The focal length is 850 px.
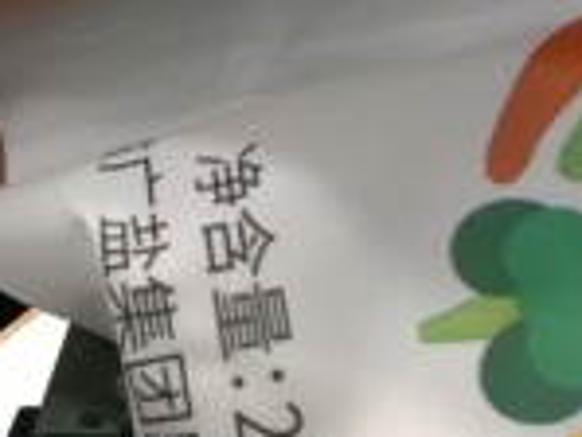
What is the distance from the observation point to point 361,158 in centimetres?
7.6

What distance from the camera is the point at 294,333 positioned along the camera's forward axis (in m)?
0.072

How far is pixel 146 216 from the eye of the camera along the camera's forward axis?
0.075 m

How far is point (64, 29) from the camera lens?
102mm

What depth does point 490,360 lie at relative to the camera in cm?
7.1

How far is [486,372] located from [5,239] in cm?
4.5

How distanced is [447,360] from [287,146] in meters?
0.023

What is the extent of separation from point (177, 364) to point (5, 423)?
1.174ft

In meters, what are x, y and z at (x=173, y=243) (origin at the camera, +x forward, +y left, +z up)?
(0.074, 0.010, -0.002)

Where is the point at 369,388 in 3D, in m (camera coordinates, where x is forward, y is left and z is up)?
(0.071, -0.006, -0.014)

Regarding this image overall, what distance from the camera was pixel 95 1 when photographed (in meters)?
0.102

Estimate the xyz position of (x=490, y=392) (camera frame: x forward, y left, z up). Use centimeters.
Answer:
(7.0, -1.6, -1.4)

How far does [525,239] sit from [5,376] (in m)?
0.413

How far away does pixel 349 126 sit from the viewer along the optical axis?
7.7 cm

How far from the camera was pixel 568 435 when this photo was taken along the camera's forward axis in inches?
2.67

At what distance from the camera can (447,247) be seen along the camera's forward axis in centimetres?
7.4

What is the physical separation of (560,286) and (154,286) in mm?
34
